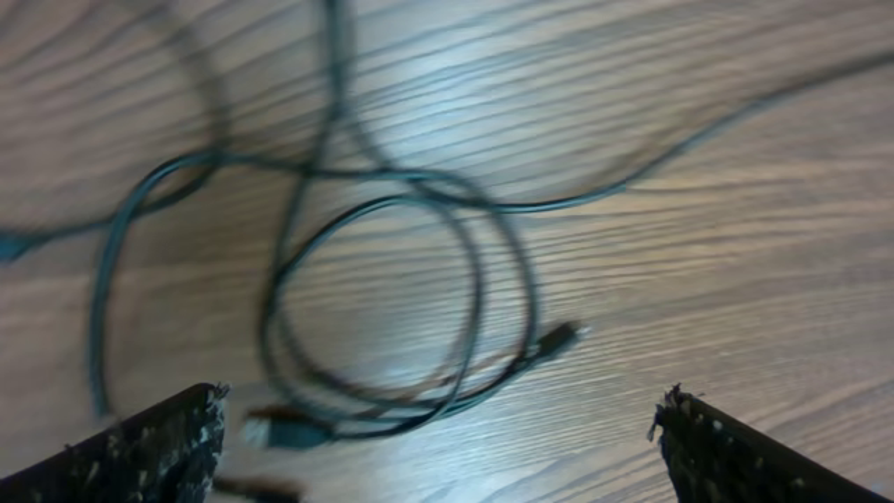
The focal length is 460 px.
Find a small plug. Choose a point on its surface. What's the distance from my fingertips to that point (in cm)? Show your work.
Where the fingertips would meet: pixel (444, 413), depth ≈ 9.5 cm
Small plug: pixel (566, 334), depth ≈ 26.1 cm
Forward = object depth - fingertip depth = 26.1 - 9.5 = 16.6 cm
Right of the fingertips ≈ 6.8 cm
Down from the fingertips ≈ 1.3 cm
Distance = √(forward² + right² + down²) = √(16.6² + 6.8² + 1.3²) = 18.0 cm
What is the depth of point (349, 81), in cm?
21.0
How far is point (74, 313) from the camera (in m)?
0.210
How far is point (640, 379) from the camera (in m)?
0.279
